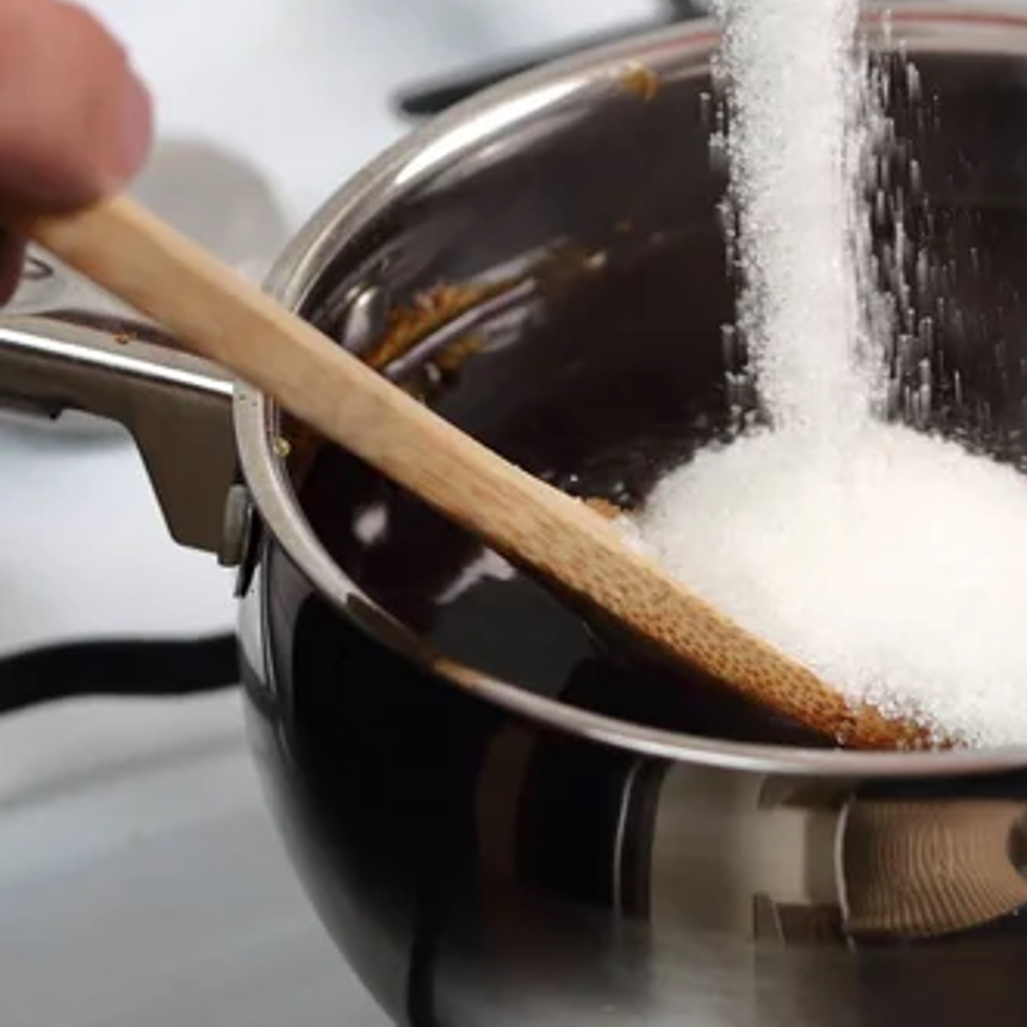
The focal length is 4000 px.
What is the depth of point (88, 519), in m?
0.723
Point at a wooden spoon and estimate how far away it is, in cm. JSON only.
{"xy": [439, 460], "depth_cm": 55.6}
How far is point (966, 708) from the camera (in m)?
0.579
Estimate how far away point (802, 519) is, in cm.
61.3
